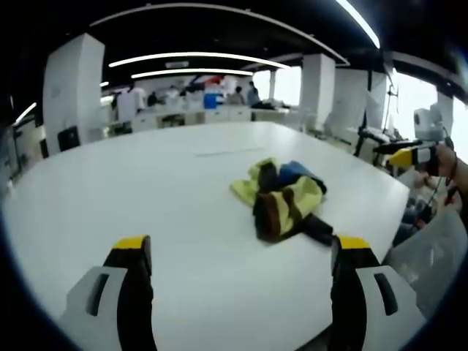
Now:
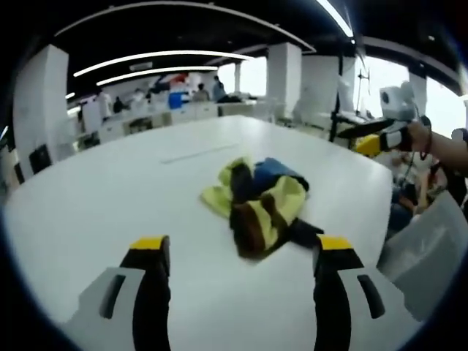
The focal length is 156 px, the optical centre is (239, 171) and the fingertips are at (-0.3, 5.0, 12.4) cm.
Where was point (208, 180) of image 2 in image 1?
[238, 175]
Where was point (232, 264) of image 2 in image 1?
[250, 244]
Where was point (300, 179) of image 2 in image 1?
[319, 182]
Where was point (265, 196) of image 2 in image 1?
[286, 189]
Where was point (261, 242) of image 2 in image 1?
[277, 227]
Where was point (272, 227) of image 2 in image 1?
[289, 216]
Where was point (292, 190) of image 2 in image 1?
[310, 189]
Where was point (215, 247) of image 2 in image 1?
[238, 228]
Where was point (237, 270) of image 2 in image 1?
[254, 249]
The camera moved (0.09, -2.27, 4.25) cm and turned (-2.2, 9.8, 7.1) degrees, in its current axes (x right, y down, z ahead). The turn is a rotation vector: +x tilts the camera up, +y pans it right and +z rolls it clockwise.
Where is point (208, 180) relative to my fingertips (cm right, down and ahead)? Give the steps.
Same point in image 1: (238, 175)
Lens distortion: small
Corrected for the turn = (238, 175) rotated by (2.2, -9.8, -7.1) degrees = (211, 171)
Shift in y = 171 − 180 = -9 px, too small to triangulate
Depth by eye ≈ 36.6 cm
Right of the camera ≈ -7.4 cm
Down from the camera ≈ 2.2 cm
From the fingertips = (right, down, depth) − fingertips = (-7.4, 2.2, 36.6) − (-0.3, 5.0, 12.4) = (-7.1, -2.8, 24.2) cm
Between the fingers? no
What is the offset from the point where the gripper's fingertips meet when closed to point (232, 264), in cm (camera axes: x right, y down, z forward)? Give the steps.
Same point in image 1: (250, 244)
Lens distortion: too large to triangulate
Depth by eye ≈ 18.3 cm
Right of the camera ≈ -1.1 cm
Down from the camera ≈ 12.4 cm
From the fingertips = (right, down, depth) − fingertips = (-1.1, 12.4, 18.3) − (-0.3, 5.0, 12.4) = (-0.8, 7.4, 5.9) cm
Between the fingers? no
